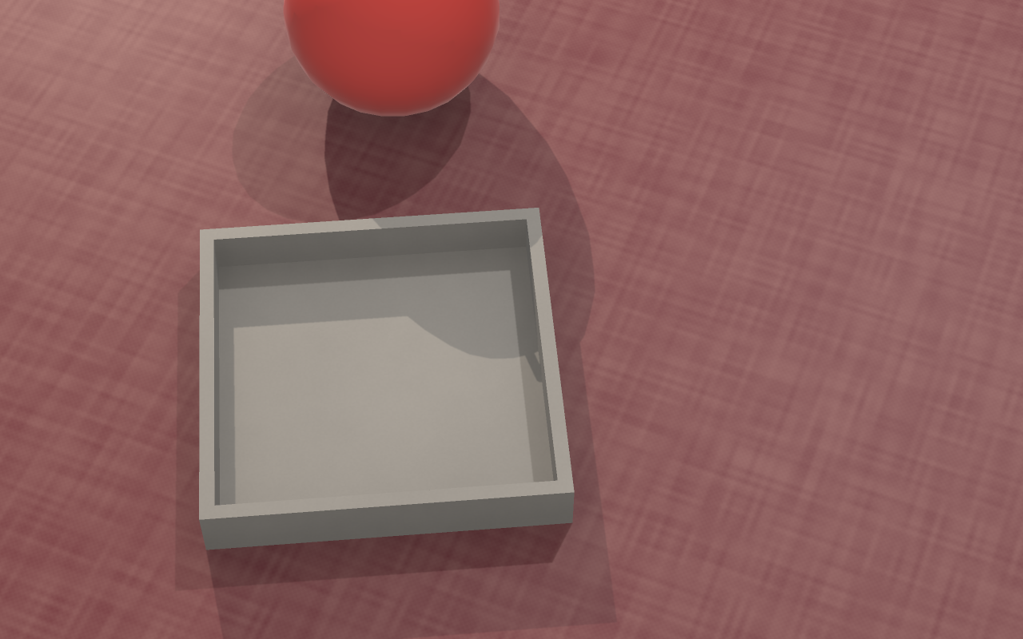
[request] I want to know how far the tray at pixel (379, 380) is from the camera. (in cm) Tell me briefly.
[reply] Looks like 59.4 centimetres.
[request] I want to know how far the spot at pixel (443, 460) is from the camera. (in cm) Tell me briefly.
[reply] Looks like 57.8 centimetres.
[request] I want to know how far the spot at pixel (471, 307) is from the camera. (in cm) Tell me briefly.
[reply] Looks like 61.0 centimetres.
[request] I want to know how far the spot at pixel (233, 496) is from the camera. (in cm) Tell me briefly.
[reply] Looks like 57.1 centimetres.
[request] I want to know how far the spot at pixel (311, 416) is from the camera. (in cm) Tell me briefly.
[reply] Looks like 58.7 centimetres.
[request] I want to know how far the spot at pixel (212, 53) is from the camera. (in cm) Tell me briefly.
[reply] Looks like 67.5 centimetres.
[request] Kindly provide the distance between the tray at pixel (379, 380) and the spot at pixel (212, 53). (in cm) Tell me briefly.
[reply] About 14.6 centimetres, straight-line.
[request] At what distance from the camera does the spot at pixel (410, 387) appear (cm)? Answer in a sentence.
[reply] I'd say 59.3 centimetres.
